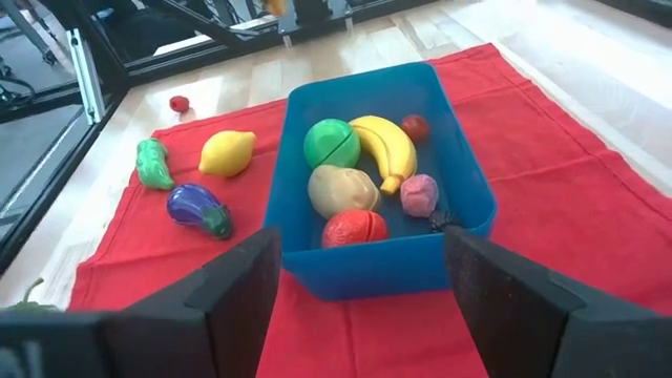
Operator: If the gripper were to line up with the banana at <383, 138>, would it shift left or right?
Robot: Right.
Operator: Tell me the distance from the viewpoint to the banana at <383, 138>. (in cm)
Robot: About 28.3 centimeters.
